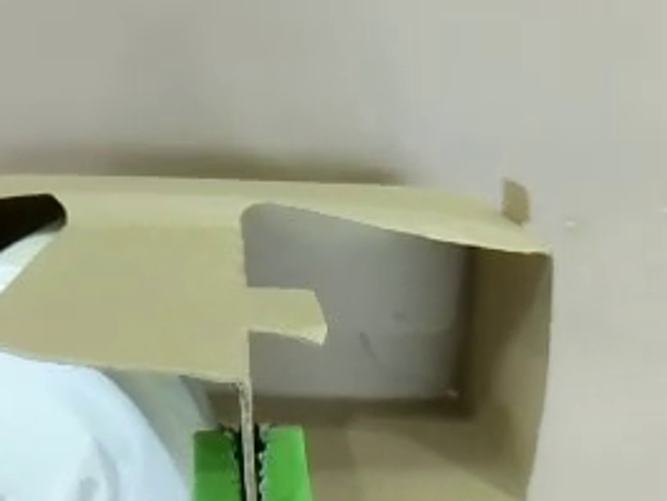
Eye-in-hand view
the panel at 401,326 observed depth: 0.406 m
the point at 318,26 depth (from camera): 0.382 m
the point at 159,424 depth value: 0.217 m
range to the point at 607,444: 0.430 m
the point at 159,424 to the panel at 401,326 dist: 0.202 m
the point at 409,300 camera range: 0.404 m
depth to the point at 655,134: 0.411 m
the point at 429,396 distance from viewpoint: 0.412 m
